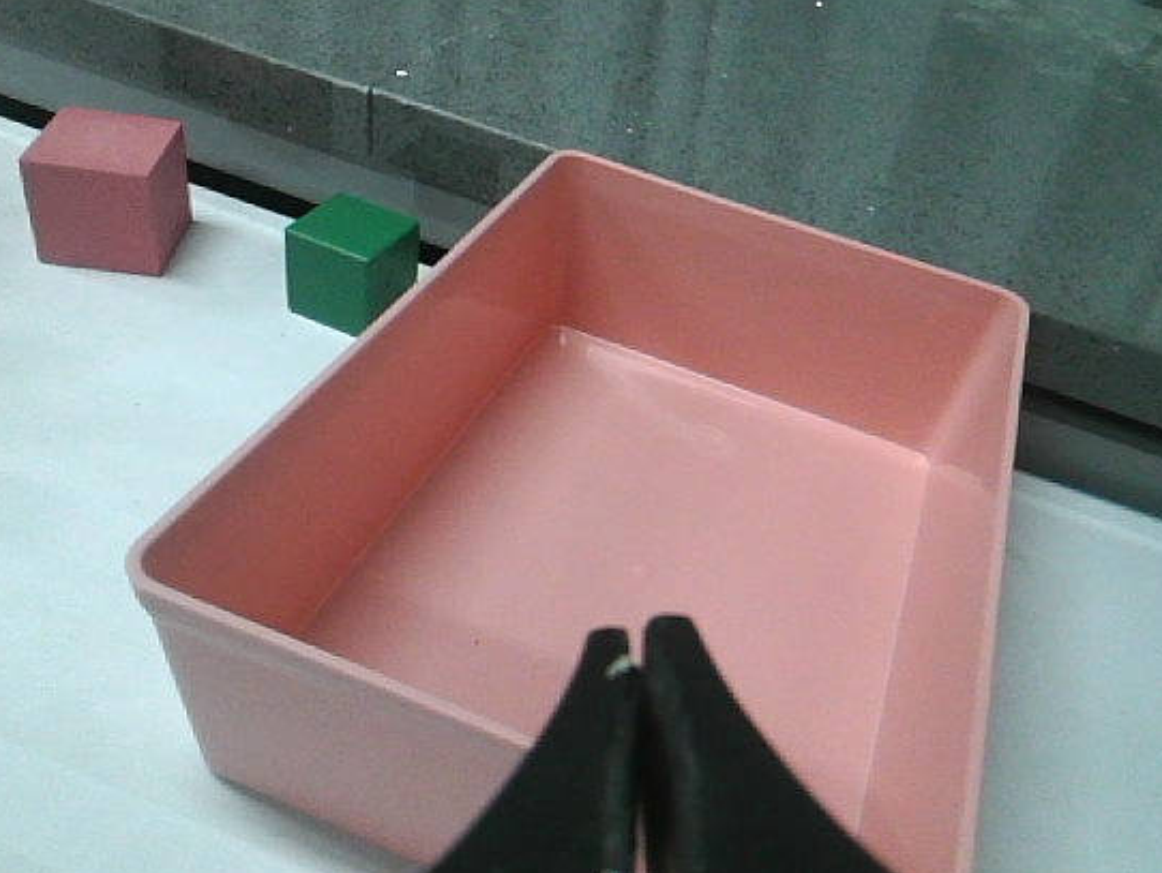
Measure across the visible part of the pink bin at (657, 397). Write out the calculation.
Real size ≈ 25.8 cm
Edge pixels: (209, 478), (1001, 559)
Apparent size = √((1001 - 209)² + (559 - 478)²) = 796 px
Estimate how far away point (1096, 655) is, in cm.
47.1
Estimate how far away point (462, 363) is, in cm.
47.0
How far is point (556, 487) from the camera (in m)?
0.482
